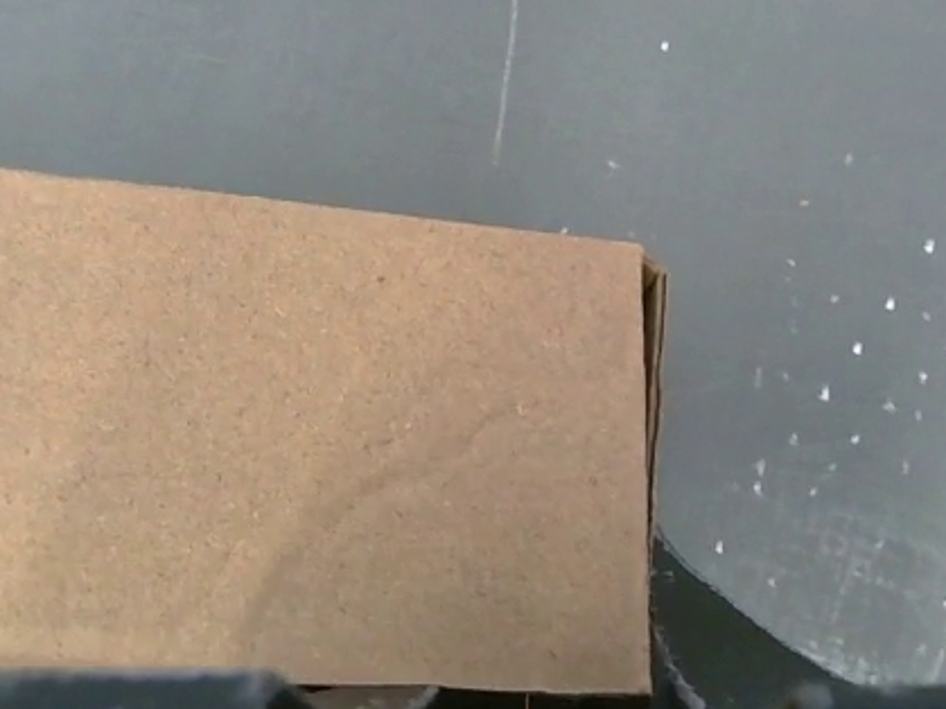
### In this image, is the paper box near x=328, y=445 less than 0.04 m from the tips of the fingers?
No

